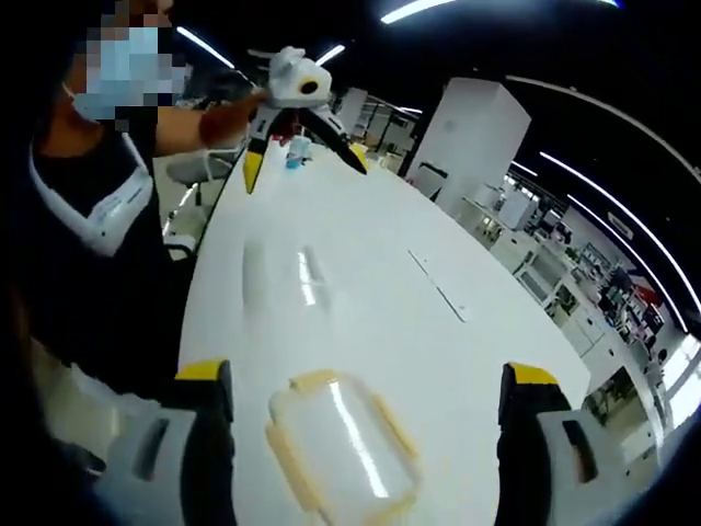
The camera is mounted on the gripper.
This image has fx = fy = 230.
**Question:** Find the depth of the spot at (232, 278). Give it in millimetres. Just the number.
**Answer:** 371

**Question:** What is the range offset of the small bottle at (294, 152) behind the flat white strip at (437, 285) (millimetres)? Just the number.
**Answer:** 336

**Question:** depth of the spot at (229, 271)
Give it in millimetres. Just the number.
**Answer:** 383

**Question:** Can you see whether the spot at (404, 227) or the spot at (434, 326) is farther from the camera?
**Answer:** spot at (404, 227)

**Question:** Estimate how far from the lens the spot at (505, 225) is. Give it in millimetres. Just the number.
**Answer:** 2247

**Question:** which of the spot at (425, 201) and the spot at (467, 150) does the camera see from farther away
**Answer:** spot at (467, 150)

